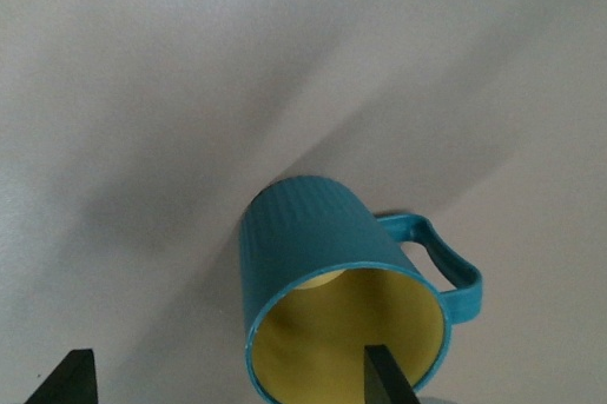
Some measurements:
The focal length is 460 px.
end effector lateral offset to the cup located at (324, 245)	Right: 3.6 cm
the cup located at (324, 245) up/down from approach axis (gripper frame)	Up: 3.4 cm
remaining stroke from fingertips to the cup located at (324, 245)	2.2 cm
